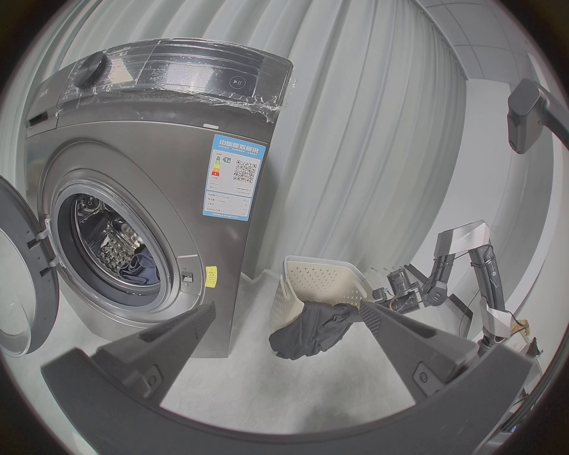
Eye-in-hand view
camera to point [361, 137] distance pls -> It's roughly 72.9 cm from the lens.
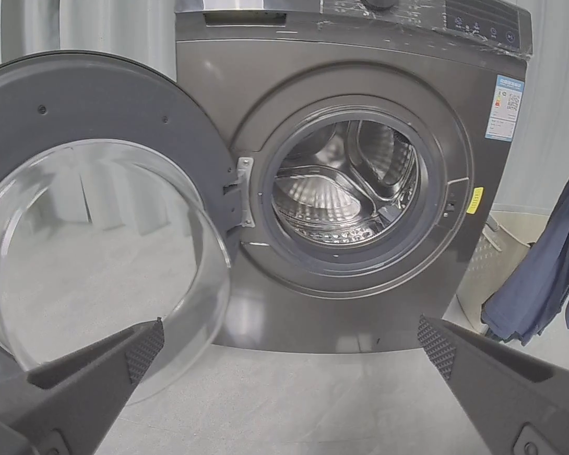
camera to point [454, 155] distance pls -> It's roughly 41.4 cm from the lens.
